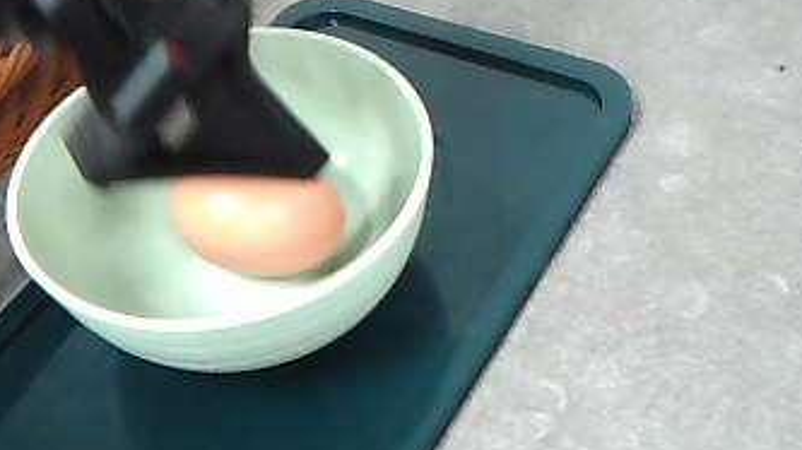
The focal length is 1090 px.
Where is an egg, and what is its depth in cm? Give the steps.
Pixel: (261, 227)
Endpoints: (177, 226), (345, 226)
Apparent span = 345 − 177 = 168 px
Physical span ≈ 5.5 cm
Depth = focal length × physical span / apparent span = 1090 × 5.5 / 168 = 35.7 cm
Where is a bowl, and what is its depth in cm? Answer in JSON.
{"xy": [107, 251], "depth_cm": 36.6}
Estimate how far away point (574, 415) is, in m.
0.352
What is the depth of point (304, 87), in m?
0.389
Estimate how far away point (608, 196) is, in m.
0.407
